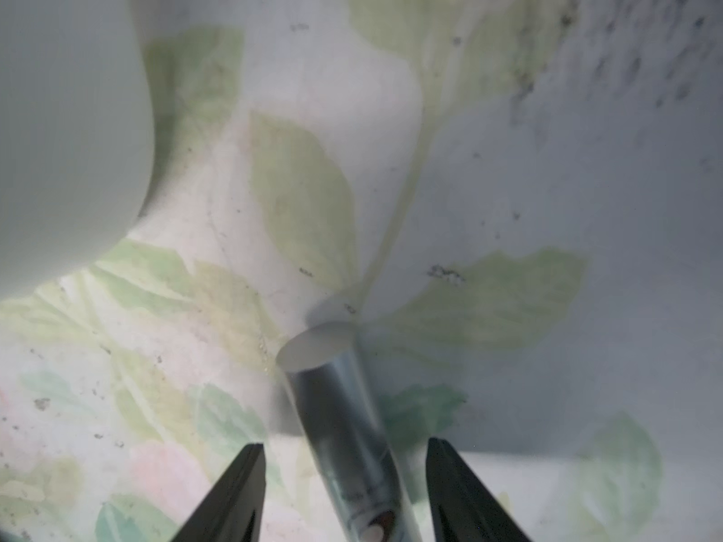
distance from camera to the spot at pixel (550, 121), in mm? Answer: Roughly 80 mm.
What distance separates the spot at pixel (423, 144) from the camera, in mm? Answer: Its depth is about 81 mm.
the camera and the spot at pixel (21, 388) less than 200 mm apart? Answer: yes
